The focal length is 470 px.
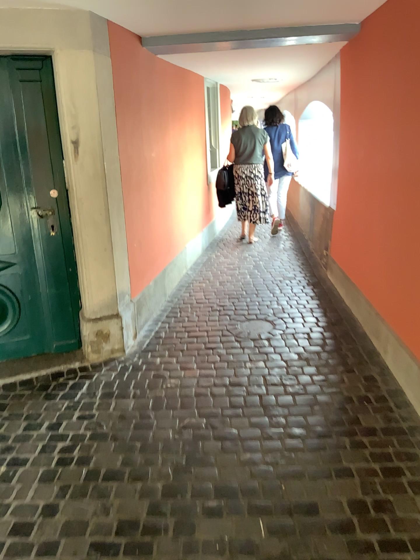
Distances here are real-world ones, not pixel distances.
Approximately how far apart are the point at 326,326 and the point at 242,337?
63cm

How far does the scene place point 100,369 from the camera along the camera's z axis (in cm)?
297

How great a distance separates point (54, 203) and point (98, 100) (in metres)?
0.67

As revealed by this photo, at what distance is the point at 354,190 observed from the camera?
3564 millimetres

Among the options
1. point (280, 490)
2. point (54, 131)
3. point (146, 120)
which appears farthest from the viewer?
point (146, 120)

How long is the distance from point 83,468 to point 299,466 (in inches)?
38.4

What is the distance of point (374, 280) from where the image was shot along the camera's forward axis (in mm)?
3125

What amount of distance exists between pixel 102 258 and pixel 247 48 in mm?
1918

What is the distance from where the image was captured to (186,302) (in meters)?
4.03

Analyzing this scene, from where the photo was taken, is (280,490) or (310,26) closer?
(280,490)

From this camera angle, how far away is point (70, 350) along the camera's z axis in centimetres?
317

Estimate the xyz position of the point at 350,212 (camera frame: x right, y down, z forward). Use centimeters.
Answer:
(112, -49, 372)

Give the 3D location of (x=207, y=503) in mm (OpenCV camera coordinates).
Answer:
(-5, 926, 1888)

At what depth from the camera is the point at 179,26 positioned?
3025 millimetres

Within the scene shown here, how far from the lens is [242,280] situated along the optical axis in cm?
450

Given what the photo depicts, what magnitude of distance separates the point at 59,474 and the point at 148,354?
1160mm

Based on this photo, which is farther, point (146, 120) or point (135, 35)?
point (146, 120)

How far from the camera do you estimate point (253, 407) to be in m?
2.51

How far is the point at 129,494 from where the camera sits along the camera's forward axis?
195cm

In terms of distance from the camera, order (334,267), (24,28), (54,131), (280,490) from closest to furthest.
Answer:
(280,490) < (24,28) < (54,131) < (334,267)

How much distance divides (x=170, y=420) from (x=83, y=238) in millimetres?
1187

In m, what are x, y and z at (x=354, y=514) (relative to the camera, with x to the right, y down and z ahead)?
(0.56, 0.93, 1.80)

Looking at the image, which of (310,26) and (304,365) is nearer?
(304,365)
